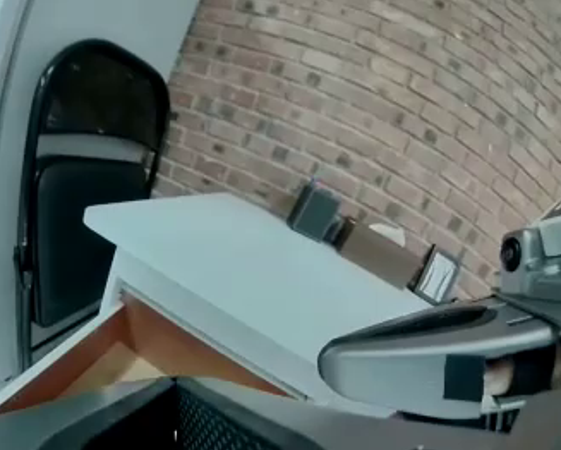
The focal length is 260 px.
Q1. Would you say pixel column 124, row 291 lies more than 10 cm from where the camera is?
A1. Yes

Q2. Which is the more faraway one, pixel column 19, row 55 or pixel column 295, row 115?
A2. pixel column 295, row 115

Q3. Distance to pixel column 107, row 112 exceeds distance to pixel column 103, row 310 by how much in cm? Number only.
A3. 13.1

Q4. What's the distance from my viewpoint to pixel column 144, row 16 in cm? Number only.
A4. 47.0

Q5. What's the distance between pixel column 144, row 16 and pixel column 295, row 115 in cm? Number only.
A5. 48.2

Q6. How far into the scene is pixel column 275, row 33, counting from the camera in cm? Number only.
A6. 73.2

